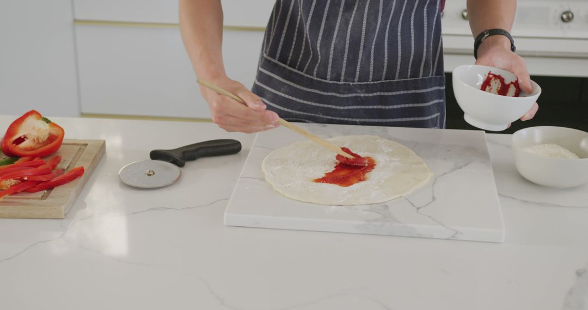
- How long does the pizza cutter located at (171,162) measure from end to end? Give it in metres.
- Approximately 0.20 metres.
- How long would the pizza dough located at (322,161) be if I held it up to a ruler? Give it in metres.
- Roughly 0.26 metres.
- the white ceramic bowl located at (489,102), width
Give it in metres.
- Somewhere near 0.12 metres.
